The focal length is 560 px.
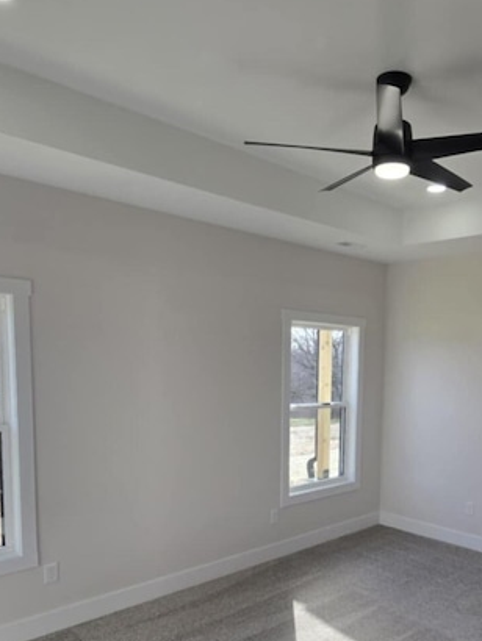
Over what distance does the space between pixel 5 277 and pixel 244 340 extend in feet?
5.54

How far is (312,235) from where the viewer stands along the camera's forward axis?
451 cm

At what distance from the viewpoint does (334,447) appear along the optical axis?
17.5ft

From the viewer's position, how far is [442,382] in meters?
5.03

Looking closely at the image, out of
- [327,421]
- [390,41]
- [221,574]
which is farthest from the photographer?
[327,421]

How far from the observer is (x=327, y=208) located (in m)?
4.22

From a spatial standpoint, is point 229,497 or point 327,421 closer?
point 229,497

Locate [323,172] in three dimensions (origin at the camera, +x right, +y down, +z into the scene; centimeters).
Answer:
(60, -98, 403)

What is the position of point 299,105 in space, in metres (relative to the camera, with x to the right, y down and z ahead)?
(0.33, -1.06, 3.07)

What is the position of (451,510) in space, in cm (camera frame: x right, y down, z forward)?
(197, 178, 482)

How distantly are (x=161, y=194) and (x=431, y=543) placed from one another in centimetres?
375

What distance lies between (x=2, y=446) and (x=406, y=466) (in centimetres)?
357

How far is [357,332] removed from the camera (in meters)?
5.41

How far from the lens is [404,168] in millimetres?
2624

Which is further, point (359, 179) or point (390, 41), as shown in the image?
point (359, 179)

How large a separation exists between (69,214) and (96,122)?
72cm

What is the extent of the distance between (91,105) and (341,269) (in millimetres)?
2658

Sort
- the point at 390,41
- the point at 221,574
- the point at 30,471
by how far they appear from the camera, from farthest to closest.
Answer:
the point at 221,574 > the point at 30,471 > the point at 390,41

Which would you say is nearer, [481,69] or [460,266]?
[481,69]

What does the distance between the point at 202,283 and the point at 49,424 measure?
1436mm

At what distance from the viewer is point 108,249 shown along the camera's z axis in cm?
390

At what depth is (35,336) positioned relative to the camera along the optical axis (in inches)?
142

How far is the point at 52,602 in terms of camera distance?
3.53m
